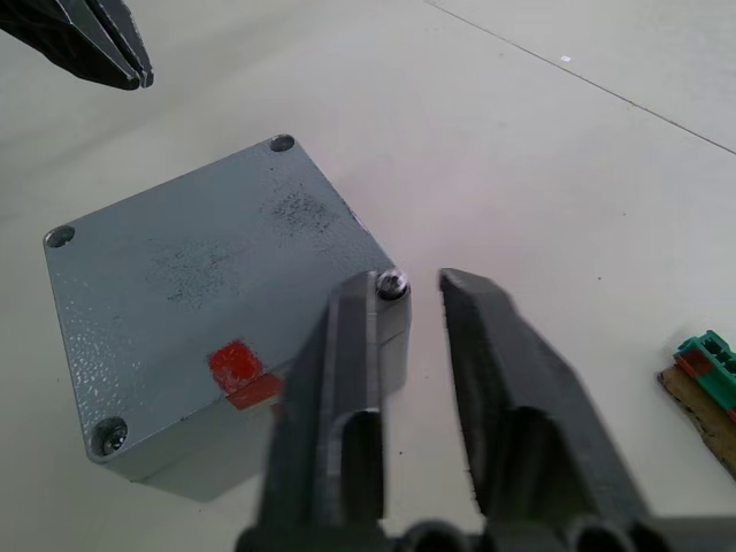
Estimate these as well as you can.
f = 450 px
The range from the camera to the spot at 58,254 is 12 cm.
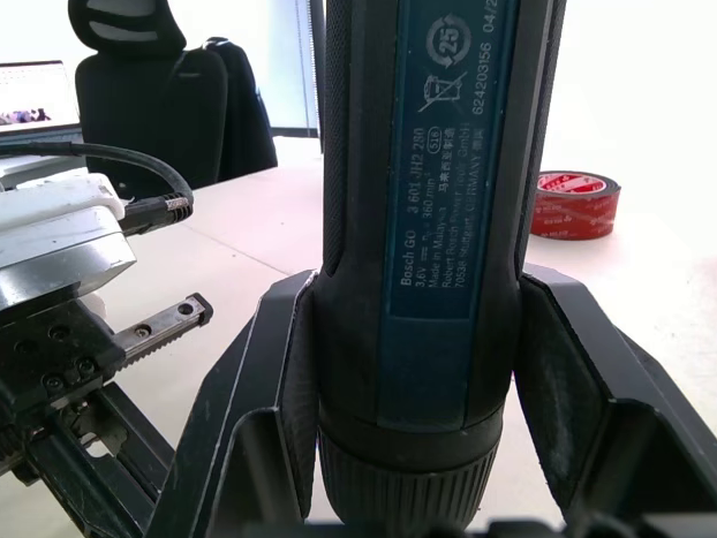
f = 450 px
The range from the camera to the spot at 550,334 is 7 cm.
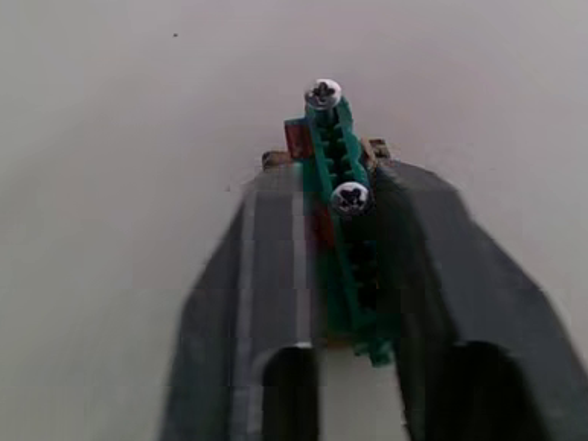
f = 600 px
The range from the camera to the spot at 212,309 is 7 cm.
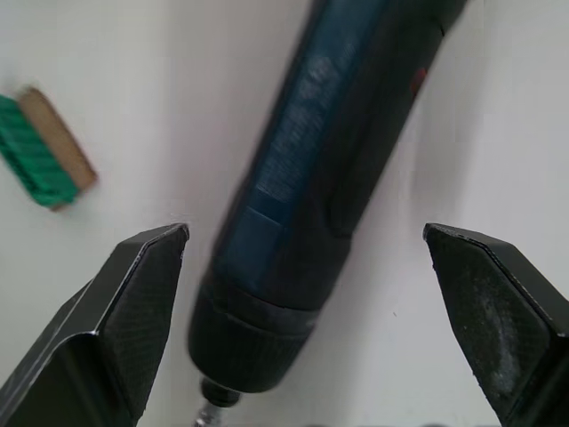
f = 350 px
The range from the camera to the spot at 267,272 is 10 cm.
